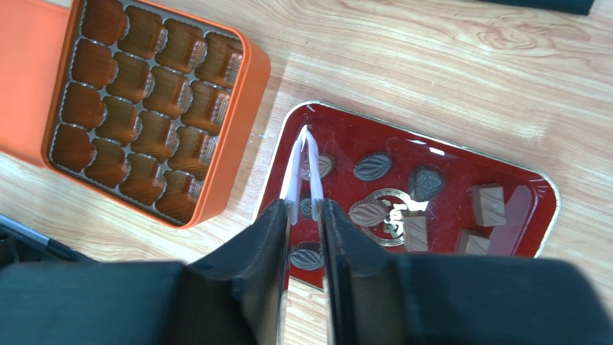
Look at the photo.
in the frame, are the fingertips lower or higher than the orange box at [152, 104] The fingertips are lower in the frame.
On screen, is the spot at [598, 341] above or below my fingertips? In the image, the spot at [598, 341] is below the fingertips.
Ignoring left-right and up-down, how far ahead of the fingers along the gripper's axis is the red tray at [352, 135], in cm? Roughly 13 cm.
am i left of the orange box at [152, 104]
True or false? False.
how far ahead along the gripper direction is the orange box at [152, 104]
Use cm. 15 cm or so.
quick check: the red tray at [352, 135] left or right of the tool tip Right for the red tray at [352, 135].
